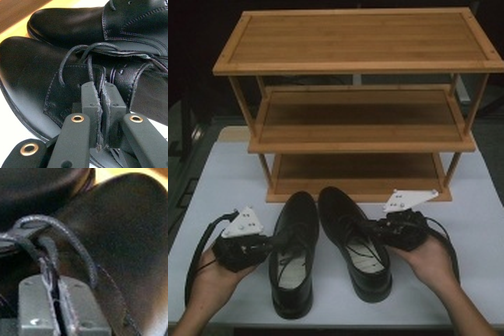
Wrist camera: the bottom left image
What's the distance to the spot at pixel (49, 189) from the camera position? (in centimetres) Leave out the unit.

23.2

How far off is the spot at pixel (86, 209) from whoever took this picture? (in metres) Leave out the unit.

0.194

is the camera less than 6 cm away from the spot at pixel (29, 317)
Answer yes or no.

No

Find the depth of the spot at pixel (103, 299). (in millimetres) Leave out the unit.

131

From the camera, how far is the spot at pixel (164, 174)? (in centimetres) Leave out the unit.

32.1

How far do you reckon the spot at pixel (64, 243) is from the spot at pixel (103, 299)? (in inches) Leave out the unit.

1.2

